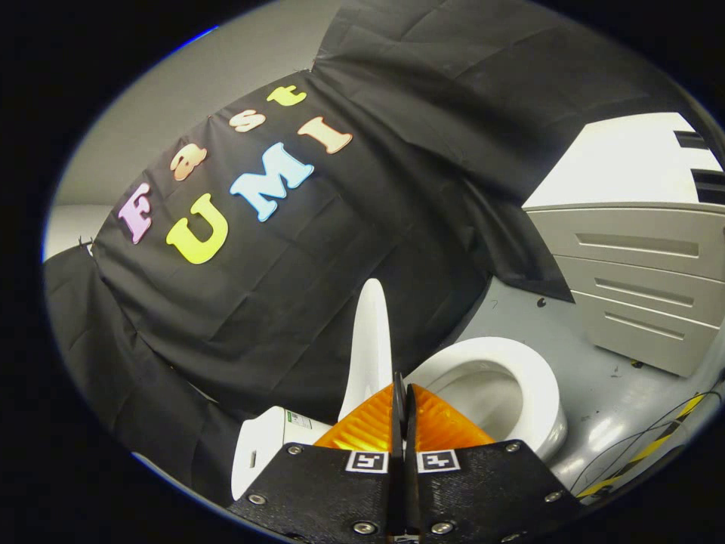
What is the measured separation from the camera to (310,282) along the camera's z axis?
108.6cm

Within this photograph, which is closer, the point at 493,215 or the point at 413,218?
the point at 493,215

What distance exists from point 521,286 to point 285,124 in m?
1.593

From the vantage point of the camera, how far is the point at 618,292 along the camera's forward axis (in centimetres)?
24.8

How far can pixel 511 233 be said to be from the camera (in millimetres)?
987

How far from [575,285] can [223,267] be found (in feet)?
4.296

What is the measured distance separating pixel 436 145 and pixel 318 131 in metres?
0.646

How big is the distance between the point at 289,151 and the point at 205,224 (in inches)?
23.88

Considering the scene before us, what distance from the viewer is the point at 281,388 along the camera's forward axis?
0.988 m

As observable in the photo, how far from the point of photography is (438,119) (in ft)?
2.821

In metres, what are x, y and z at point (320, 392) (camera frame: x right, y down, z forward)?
(-0.218, 0.627, 1.009)

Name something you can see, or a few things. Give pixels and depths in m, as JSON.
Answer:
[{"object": "tank", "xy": [273, 446], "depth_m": 0.319}, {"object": "grey floor", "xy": [575, 358], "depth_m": 0.484}]

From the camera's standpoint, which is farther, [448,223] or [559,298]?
[448,223]

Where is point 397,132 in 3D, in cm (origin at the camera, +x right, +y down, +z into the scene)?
(13.8, -80.1, 104.7)

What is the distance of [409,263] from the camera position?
1136 mm

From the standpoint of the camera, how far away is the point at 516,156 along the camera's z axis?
2.392 feet

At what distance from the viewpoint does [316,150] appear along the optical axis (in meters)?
1.154

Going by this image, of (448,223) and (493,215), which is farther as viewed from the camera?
(448,223)
